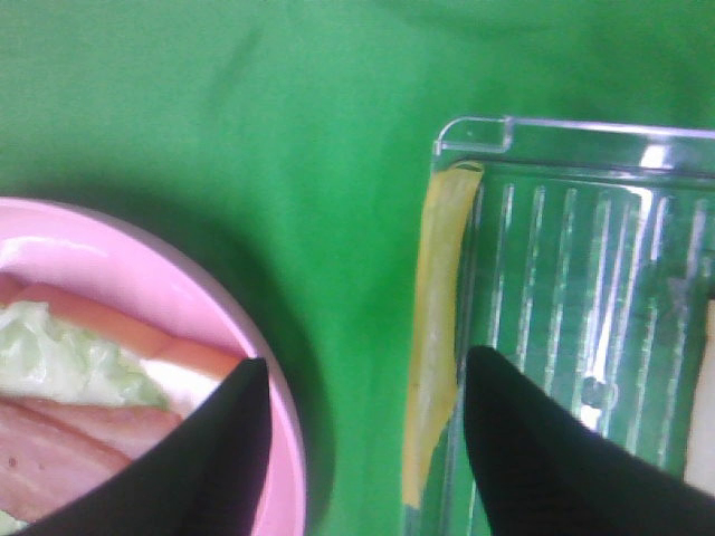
depth of the spot at pixel (x=373, y=322): 225 millimetres.
depth of the spot at pixel (x=675, y=125): 202 millimetres.
depth of the spot at pixel (x=346, y=335): 227 millimetres.
depth of the spot at pixel (x=502, y=214): 213 millimetres.
depth of the spot at pixel (x=28, y=395): 217 millimetres.
depth of the spot at pixel (x=270, y=135): 220 millimetres.
camera range to the spot at pixel (x=540, y=314): 216 millimetres.
measured distance the spot at pixel (x=675, y=125) to the spot at pixel (x=346, y=335): 145 millimetres.
